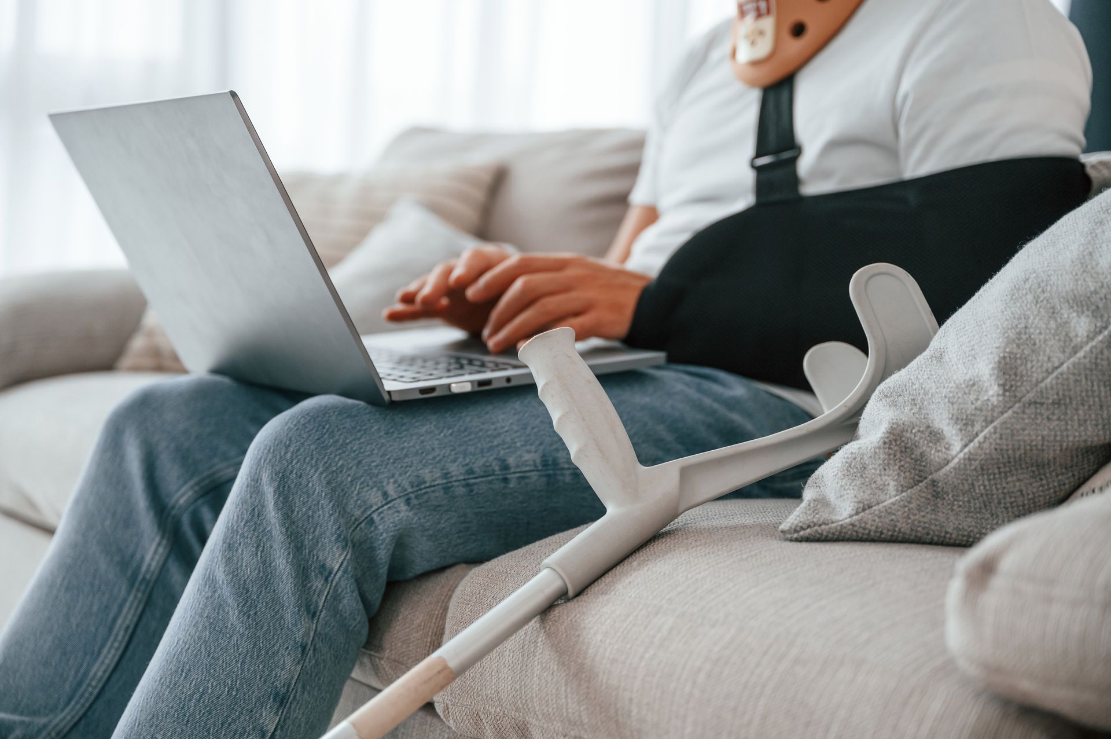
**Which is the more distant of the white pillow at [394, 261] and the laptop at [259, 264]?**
white pillow

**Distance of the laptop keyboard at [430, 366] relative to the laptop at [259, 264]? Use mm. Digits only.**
184

